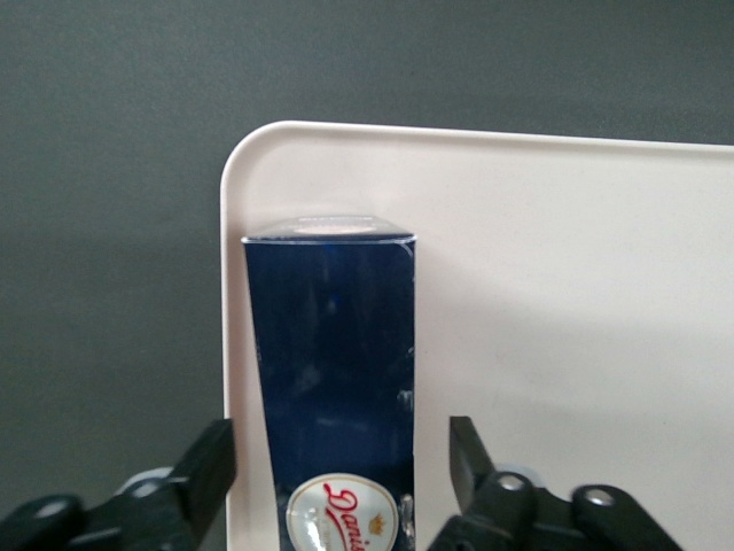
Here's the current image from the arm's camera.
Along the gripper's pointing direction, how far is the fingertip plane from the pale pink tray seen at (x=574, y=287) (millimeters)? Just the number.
83
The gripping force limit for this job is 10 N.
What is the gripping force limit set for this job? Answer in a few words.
10 N
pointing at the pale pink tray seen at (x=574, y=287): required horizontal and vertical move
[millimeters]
right by 123, up by 36
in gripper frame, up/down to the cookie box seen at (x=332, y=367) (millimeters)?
up by 40
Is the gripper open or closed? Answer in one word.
Open
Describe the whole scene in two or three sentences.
A dark blue box with a round white label and red lettering is on a pale tray, near the tray's corner. The tray rests on a dark grey surface. Two black gripper fingers reach in from the bottom of the view, one on each side of the box.
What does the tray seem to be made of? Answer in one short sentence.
It seems to be made of smooth plastic.
